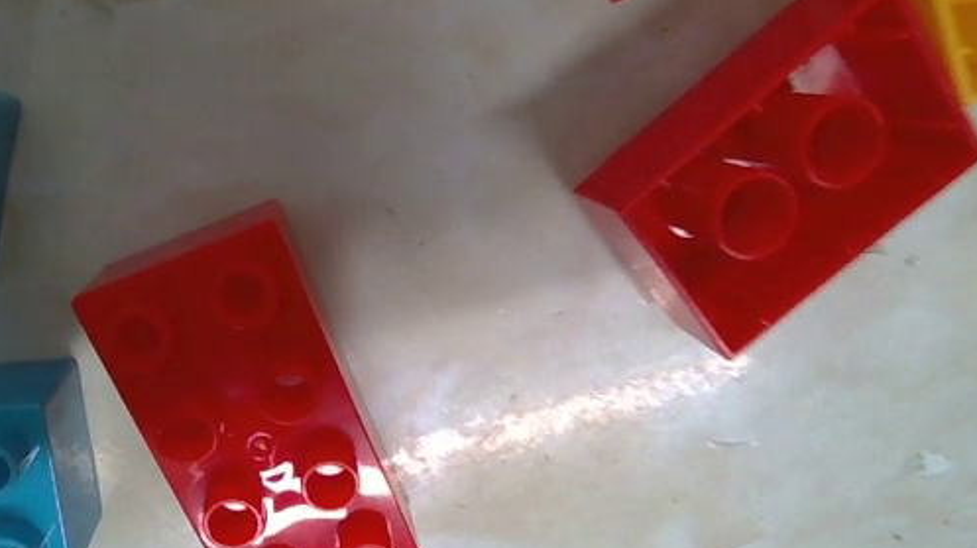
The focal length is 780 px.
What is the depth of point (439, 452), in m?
0.144
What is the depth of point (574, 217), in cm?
13.3
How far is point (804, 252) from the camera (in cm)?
11.7
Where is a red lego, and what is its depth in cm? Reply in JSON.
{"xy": [830, 126], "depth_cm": 11.2}
